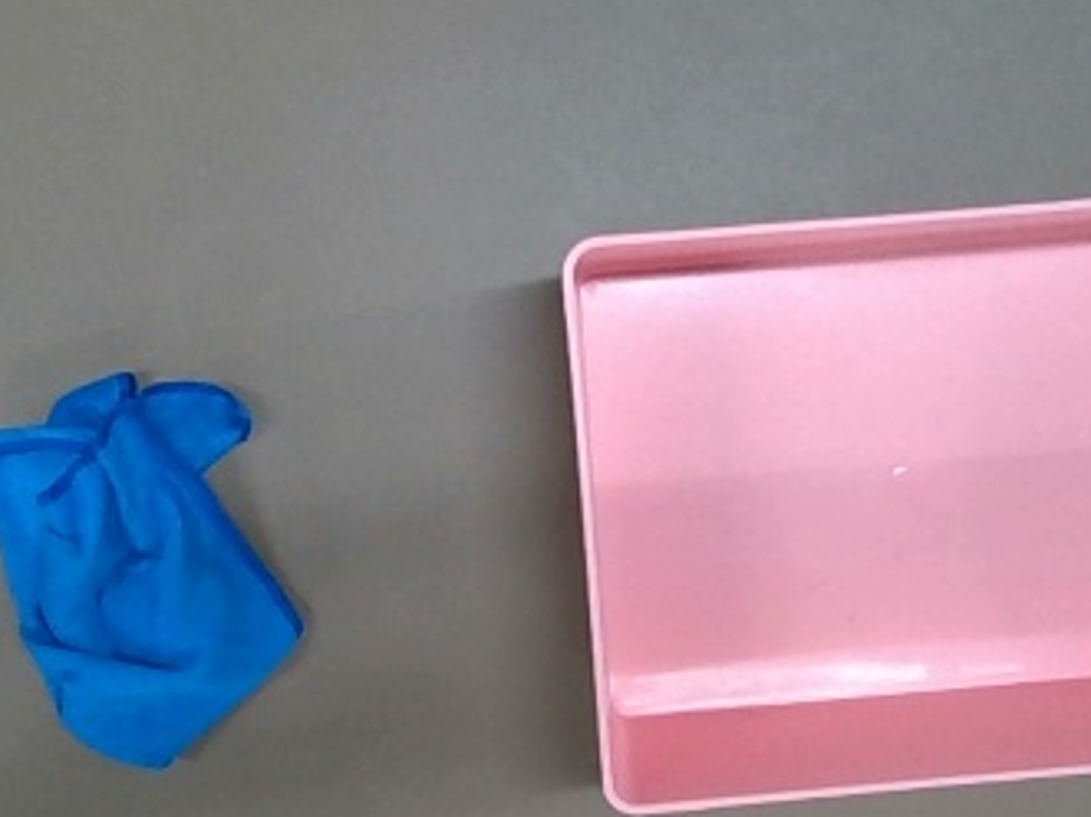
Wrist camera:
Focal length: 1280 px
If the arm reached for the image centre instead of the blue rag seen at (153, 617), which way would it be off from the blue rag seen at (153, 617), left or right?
Right
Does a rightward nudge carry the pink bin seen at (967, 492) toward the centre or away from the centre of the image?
Away from the centre
